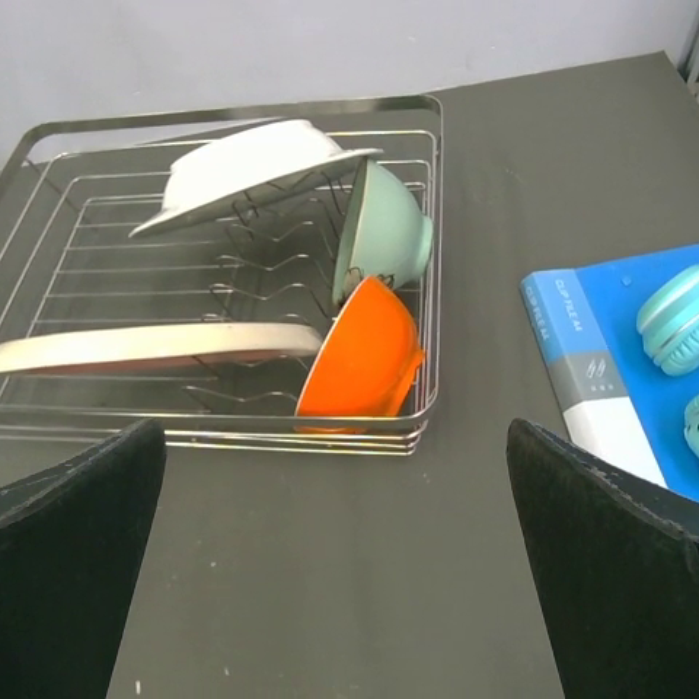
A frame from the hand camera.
1. Which way should the wrist camera pan, left or right, to push the pale plate located at (156, 350) out of the image soonest?
Right.
2. Would the pale plate located at (156, 350) have to move leftward in the picture to reach its centre?
No.
